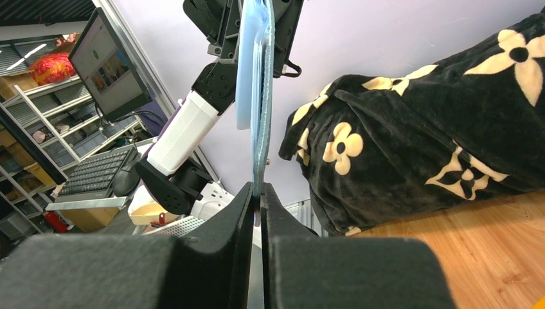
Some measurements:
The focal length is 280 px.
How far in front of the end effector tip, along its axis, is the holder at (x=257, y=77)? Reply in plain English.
The forward offset of the holder at (x=257, y=77) from the gripper's fingertips along the gripper's pointing direction is 1.6 inches.
